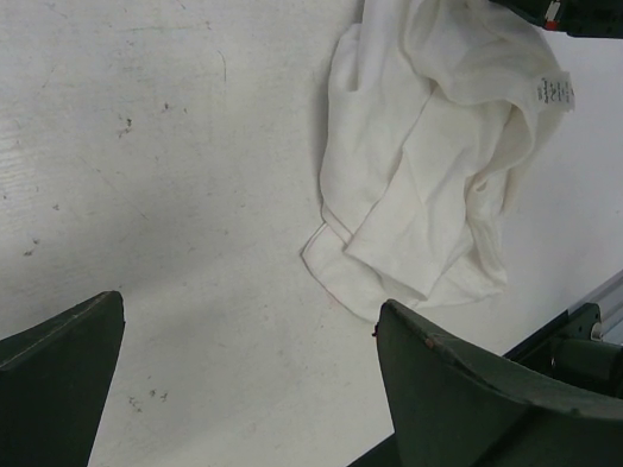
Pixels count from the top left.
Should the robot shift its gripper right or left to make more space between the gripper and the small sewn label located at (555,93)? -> left
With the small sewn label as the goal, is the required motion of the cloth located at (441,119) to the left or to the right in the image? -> right
